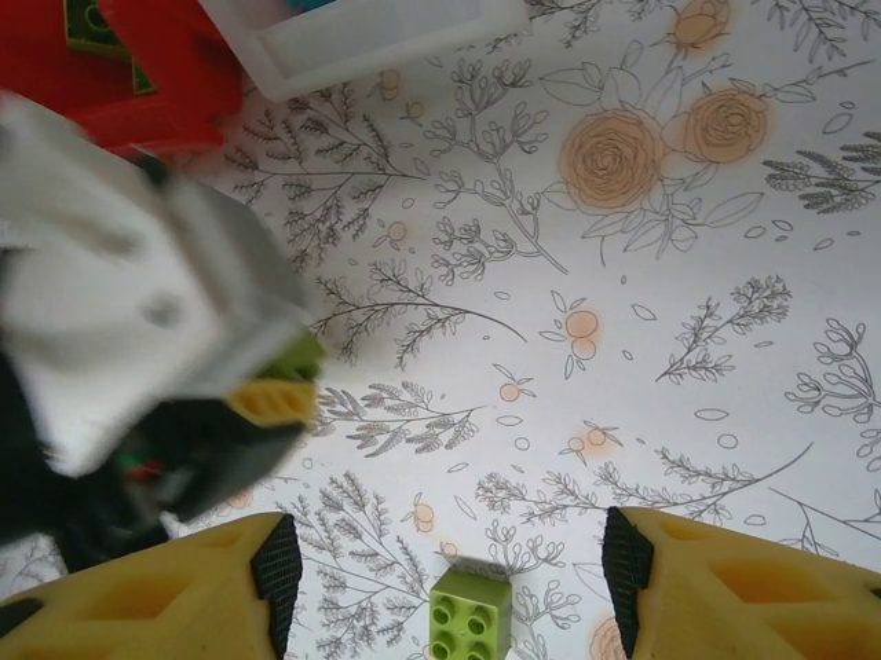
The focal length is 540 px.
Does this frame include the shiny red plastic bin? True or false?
True
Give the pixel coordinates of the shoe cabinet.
Shoe cabinet not visible
